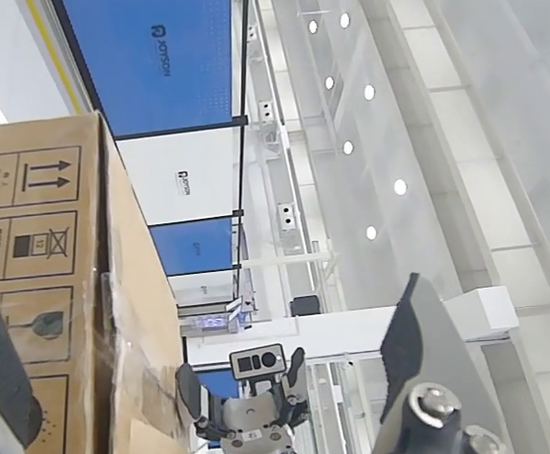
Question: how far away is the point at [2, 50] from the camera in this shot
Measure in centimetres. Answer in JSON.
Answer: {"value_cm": 175.0}

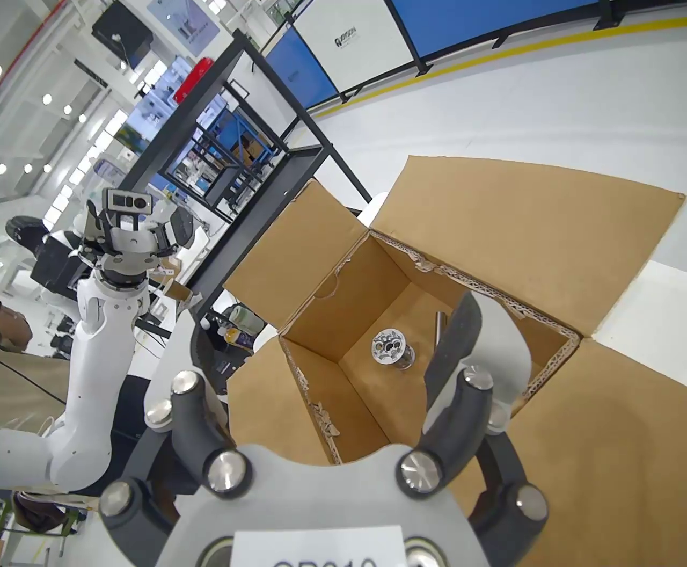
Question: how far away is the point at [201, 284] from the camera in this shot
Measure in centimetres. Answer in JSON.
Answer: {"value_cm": 86.7}

